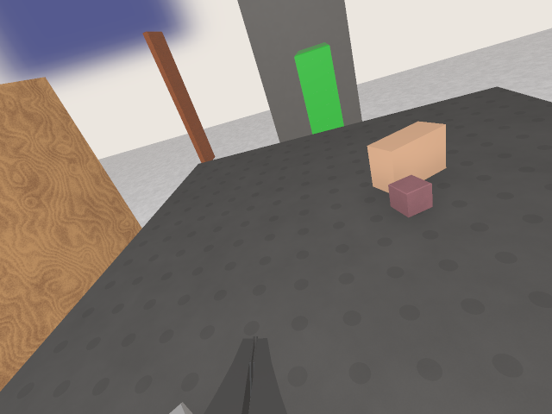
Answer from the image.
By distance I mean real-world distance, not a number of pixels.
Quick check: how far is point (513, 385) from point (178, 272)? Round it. It's about 33 cm.
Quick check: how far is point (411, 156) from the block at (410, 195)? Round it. It's about 7 cm.
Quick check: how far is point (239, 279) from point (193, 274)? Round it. It's about 7 cm.
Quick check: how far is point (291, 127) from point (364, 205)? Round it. It's about 189 cm.
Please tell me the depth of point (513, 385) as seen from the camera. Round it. 17 cm or so.
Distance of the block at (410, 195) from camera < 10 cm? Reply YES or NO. NO
